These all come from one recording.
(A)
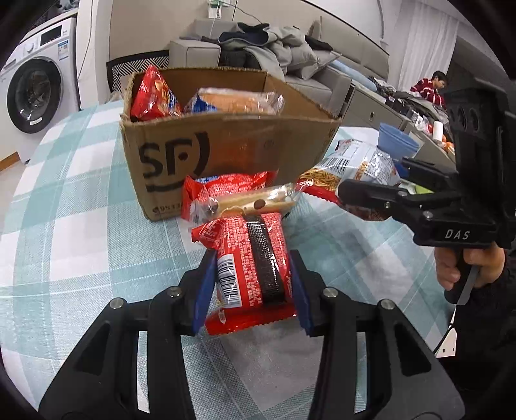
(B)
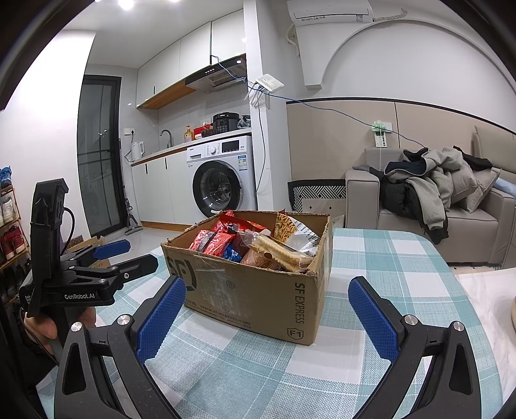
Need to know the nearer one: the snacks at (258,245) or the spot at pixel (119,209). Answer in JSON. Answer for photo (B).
{"estimate": "snacks at (258,245)"}

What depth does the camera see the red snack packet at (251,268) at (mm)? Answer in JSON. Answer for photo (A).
{"estimate_mm": 113}

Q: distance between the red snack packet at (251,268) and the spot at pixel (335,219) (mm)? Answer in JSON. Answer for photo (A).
{"estimate_mm": 206}

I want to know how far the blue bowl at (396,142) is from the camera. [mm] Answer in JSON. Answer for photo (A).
{"estimate_mm": 633}

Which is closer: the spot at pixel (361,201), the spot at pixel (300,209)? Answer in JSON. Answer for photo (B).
{"estimate": "spot at pixel (361,201)"}

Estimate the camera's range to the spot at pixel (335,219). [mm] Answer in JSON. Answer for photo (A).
{"estimate_mm": 277}

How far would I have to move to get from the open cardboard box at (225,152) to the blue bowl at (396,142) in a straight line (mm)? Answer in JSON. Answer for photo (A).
{"estimate_mm": 793}

